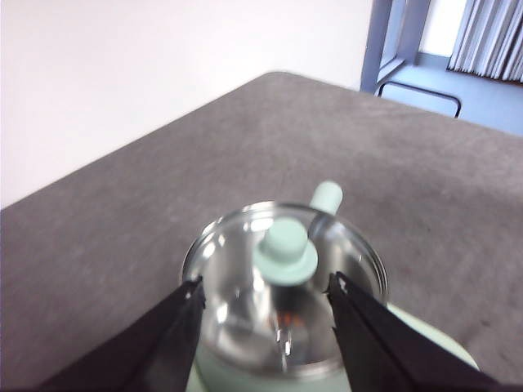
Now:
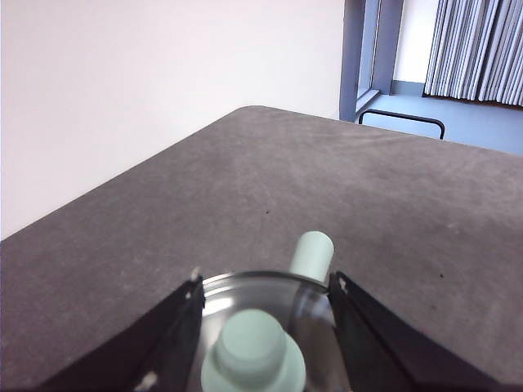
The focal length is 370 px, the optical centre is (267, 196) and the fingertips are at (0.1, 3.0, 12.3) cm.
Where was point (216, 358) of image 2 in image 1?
[262, 246]
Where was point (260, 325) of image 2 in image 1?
[293, 227]
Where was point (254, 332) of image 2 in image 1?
[290, 229]
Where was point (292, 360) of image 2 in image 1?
[310, 254]
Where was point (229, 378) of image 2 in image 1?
[269, 257]
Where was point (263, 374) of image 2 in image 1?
[292, 255]
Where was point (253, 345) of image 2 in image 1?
[288, 236]
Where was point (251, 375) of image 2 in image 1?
[285, 254]
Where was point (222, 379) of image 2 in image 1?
[264, 258]
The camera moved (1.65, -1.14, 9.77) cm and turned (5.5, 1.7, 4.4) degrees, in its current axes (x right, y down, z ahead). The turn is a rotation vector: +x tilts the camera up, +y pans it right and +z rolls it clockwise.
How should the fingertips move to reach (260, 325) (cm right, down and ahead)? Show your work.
In image 1: (293, 227)
Lens distortion: small
With the camera's turn undone = (293, 227) rotated by (-5.5, -1.7, -4.4) degrees = (286, 261)
Disparity in y = 261 - 325 = -64 px
Pixels from centre = 261 - 196 = 65 px
Depth = (focal length · move down - pixels from centre · move ahead) / disparity = (370 · (-1.14) - 65 · 9.77) / (-64) = (-421.8 - 635.05) / (-64) = -1056.85 / (-64) = 16.5 cm
Right of the camera = (x - centre x) · depth / focal length = (260 - 267) · 16.5 / 370 = -0.3 cm
Down from the camera = (y - centre y) · depth / focal length = (325 - 196) · 16.5 / 370 = 5.8 cm
From the fingertips = (right, down, depth) - fingertips = (-0.3, 5.8, 16.5) - (0.1, 3.0, 12.3) = (-0.4, 2.8, 4.2) cm
Between the fingers? no
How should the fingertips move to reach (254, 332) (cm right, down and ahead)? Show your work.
In image 1: (290, 229)
Lens distortion: small
With the camera's turn undone = (290, 229) rotated by (-5.5, -1.7, -4.4) degrees = (283, 264)
Disparity in y = 264 - 332 = -68 px
Pixels from centre = 264 - 196 = 68 px
Depth = (focal length · move down - pixels from centre · move ahead) / disparity = (370 · (-1.14) - 68 · 9.77) / (-68) = (-421.8 - 664.36) / (-68) = -1086.16 / (-68) = 16.0 cm
Right of the camera = (x - centre x) · depth / focal length = (254 - 267) · 16.0 / 370 = -0.6 cm
Down from the camera = (y - centre y) · depth / focal length = (332 - 196) · 16.0 / 370 = 5.9 cm
From the fingertips = (right, down, depth) - fingertips = (-0.6, 5.9, 16.0) - (0.1, 3.0, 12.3) = (-0.7, 2.9, 3.7) cm
Between the fingers? no
